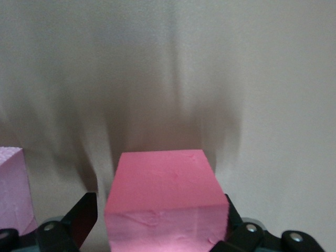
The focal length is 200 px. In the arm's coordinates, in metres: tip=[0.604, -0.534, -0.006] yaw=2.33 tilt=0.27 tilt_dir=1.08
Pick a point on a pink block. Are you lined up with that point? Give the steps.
Pink block: pixel (13, 183)
Where the gripper would land: (156, 205)
Error right in the picture ~ -0.092 m
Error up in the picture ~ 0.038 m
Picture right, in the arm's axes = (cos(yaw), sin(yaw)) = (cos(2.33), sin(2.33)) = (-0.688, 0.725)
Picture up, in the arm's axes = (-sin(yaw), cos(yaw)) = (-0.725, -0.688)
Move = error right * picture right + error up * picture up = -0.092 * (-0.688, 0.725) + 0.038 * (-0.725, -0.688) = (0.036, -0.093) m
New position = tip + move = (0.604, -0.534) + (0.036, -0.093) = (0.640, -0.627) m
Distance to move = sqrt(0.036**2 + (-0.093)**2) = 0.100 m
Lined up (within 0.02 m)? 0.100 >= 0.02, so no
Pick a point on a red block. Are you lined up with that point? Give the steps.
Red block: pixel (163, 191)
Where the gripper would land: (156, 205)
Error right in the picture ~ 0.004 m
Error up in the picture ~ 0.047 m
Picture right, in the arm's axes = (cos(yaw), sin(yaw)) = (cos(2.33), sin(2.33)) = (-0.688, 0.725)
Picture up, in the arm's axes = (-sin(yaw), cos(yaw)) = (-0.725, -0.688)
Move = error right * picture right + error up * picture up = 0.004 * (-0.688, 0.725) + 0.047 * (-0.725, -0.688) = (-0.037, -0.029) m
New position = tip + move = (0.604, -0.534) + (-0.037, -0.029) = (0.567, -0.563) m
Distance to move = sqrt((-0.037)**2 + (-0.029)**2) = 0.047 m
Lined up (within 0.02 m)? 0.047 >= 0.02, so no
